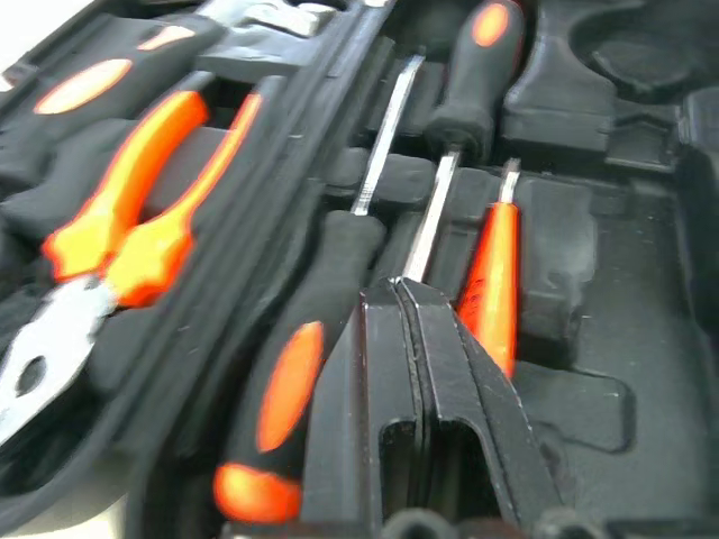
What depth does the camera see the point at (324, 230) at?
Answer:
Maybe 12.9 centimeters.
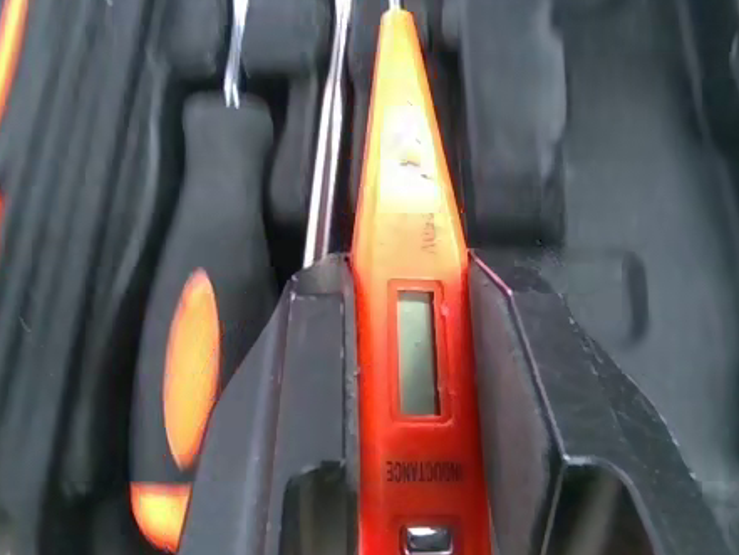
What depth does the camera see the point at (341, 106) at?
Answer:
Maybe 12.8 centimeters.
